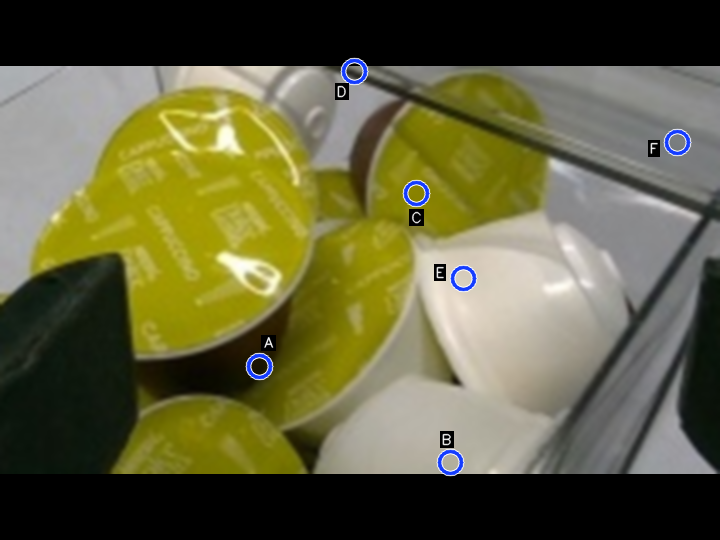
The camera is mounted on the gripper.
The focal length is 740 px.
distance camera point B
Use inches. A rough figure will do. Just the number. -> 4
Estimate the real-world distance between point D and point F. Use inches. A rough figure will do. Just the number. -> 3
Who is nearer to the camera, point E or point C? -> point E
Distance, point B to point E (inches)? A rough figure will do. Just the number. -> 2
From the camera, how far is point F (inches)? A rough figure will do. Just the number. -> 6
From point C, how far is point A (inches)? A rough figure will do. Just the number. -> 2
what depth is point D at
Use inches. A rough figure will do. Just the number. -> 6
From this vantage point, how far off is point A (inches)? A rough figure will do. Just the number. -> 6
